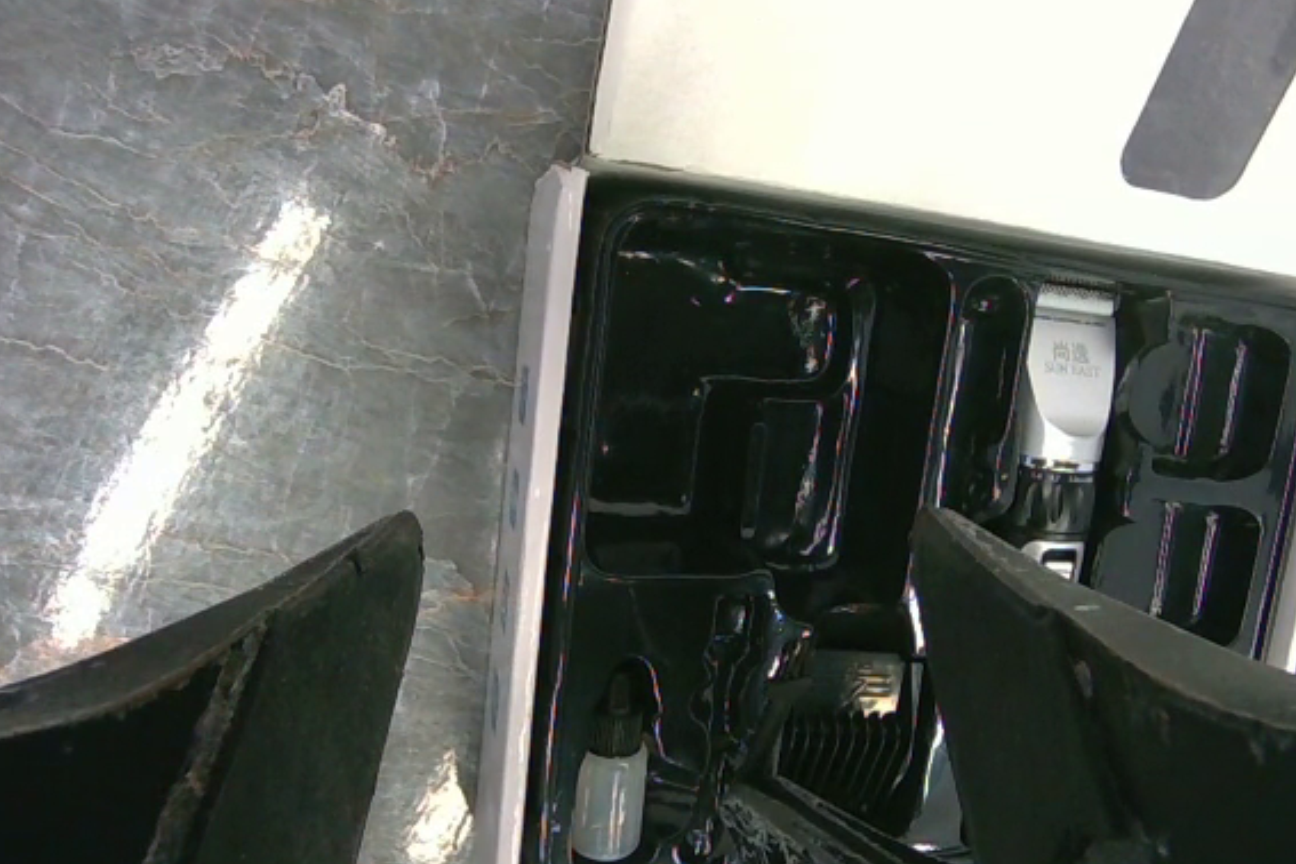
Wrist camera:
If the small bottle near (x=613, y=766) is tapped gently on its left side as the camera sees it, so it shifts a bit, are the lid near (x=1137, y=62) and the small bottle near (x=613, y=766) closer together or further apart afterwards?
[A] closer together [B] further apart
A
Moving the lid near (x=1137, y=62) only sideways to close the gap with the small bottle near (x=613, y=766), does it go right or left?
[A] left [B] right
A
